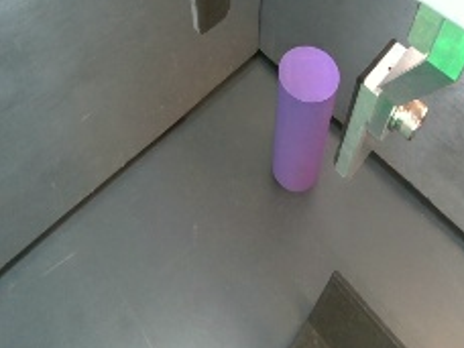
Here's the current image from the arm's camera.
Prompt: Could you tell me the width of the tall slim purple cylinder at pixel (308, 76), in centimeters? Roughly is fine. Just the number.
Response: 4

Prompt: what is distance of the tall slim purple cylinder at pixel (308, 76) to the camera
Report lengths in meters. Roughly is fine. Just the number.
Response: 0.26

